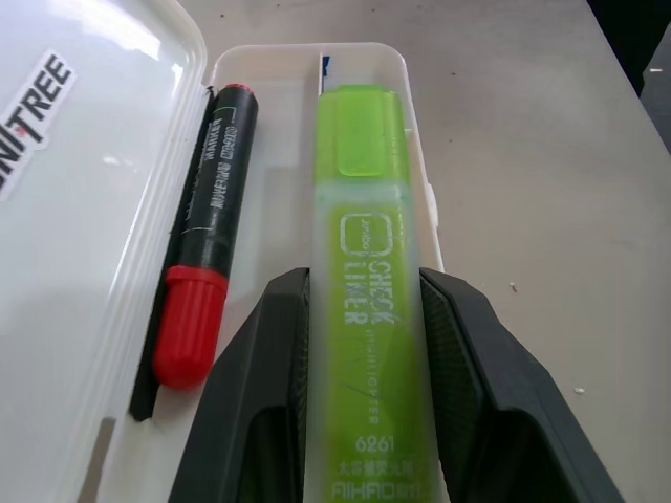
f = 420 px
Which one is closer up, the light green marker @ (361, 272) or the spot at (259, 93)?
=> Of the two, the light green marker @ (361, 272) and the spot at (259, 93), the one nearest the camera is the light green marker @ (361, 272).
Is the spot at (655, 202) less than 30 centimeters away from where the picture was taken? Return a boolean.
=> true
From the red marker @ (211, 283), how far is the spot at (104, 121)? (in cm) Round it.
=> Between the red marker @ (211, 283) and the spot at (104, 121), the distance is 7 centimeters.
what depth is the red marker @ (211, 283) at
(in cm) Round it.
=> Along the camera's viewing axis, the red marker @ (211, 283) is 12 centimeters out.
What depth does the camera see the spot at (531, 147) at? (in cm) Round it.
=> Relative to the camera, the spot at (531, 147) sits at a depth of 18 centimeters.
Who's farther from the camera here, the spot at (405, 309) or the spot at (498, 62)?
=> Measured from the camera, the farther of the spot at (405, 309) and the spot at (498, 62) is the spot at (498, 62).
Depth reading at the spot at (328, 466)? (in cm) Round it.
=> The distance from the camera to the spot at (328, 466) is 7 centimeters.
